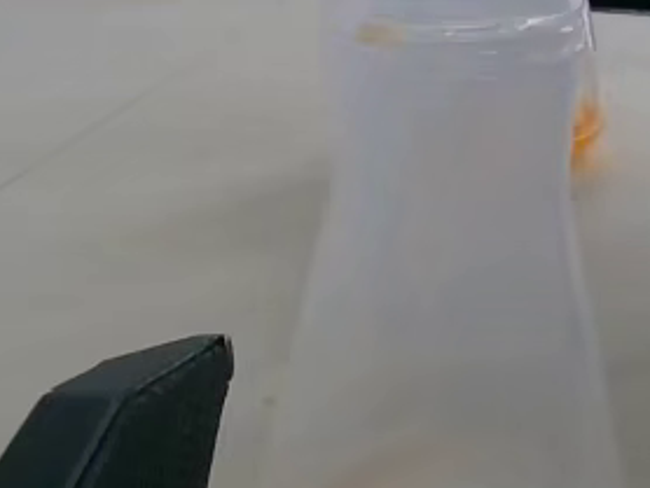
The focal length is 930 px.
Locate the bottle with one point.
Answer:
(443, 433)

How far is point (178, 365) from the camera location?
0.290 feet

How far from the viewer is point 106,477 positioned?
0.231ft

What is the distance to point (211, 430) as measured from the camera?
0.096m

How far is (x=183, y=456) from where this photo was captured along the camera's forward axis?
0.087 metres

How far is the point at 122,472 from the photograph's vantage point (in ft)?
0.239

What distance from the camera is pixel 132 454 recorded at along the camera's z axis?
0.075 metres
